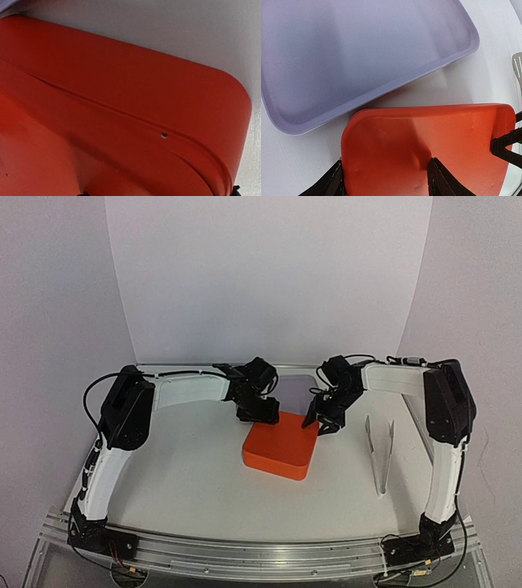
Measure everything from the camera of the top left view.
Input: What's the depth of pixel (39, 49) in this frame? Roughly is fine.
Output: That's 12 cm.
Input: What's the distance from my viewpoint to the box at (108, 121)? Roughly is fine.
Output: About 8 cm.
Input: What's the camera's distance to pixel (251, 80)? Roughly is fine.
Output: I'd say 10 cm.
Input: How far is it from pixel (24, 80) over to the box at (108, 121)? Roughly is fine.
Output: Somewhere around 4 cm.
Input: Tell me the distance between the camera and pixel (148, 69). Roughly is fine.
Output: 11 cm from the camera.
